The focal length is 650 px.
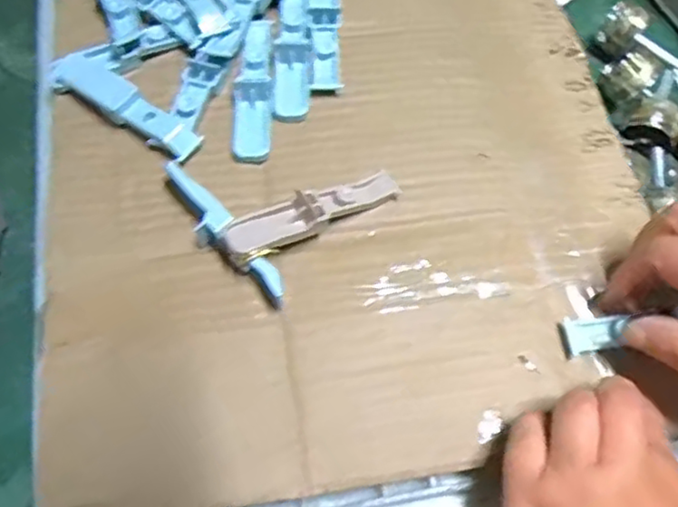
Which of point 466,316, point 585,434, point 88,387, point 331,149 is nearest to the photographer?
point 585,434

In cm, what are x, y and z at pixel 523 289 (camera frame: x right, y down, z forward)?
(10.0, 1.9, 35.0)

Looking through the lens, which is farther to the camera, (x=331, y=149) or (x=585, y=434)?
(x=331, y=149)

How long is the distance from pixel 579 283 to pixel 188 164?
22.7cm

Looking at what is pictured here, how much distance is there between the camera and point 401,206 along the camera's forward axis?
36.4 centimetres

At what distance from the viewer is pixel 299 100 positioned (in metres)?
0.387

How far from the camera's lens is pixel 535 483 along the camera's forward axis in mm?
268

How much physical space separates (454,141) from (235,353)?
0.181 m

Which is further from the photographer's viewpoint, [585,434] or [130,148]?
[130,148]

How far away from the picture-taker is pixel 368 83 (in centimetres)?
40.4

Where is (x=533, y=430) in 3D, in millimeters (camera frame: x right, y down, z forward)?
(86, 78, 288)

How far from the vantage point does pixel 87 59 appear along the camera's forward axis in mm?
388

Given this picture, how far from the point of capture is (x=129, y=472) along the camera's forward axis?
11.76 inches

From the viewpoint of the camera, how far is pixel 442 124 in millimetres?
395

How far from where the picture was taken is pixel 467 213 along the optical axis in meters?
0.367

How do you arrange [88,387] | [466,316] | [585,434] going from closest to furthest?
[585,434], [88,387], [466,316]

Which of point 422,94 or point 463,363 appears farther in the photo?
point 422,94

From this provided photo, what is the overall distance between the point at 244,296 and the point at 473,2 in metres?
0.262

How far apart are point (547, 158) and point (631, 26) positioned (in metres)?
0.494

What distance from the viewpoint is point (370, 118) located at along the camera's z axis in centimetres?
39.4

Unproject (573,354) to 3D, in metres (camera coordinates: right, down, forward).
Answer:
(0.120, 0.052, 0.332)

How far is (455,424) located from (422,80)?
21.4 centimetres

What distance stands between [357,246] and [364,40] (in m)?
0.150
